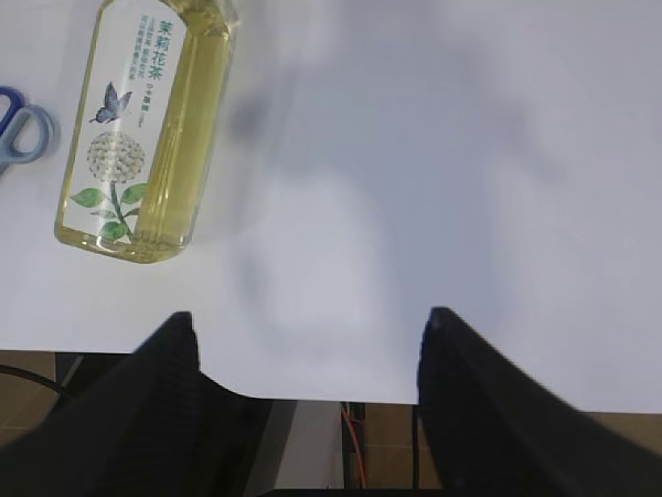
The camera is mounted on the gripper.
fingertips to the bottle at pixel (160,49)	Left by 66 millimetres / up by 36 millimetres / forward by 170 millimetres
